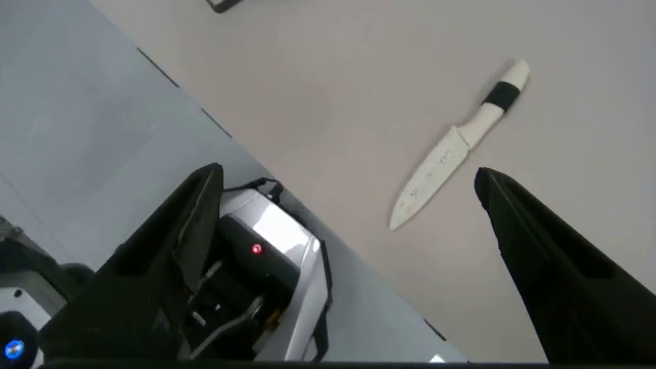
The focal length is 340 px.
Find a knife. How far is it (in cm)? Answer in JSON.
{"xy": [447, 155], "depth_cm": 33.3}
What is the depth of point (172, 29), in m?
0.387
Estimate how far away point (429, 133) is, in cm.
34.5
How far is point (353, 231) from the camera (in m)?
0.332
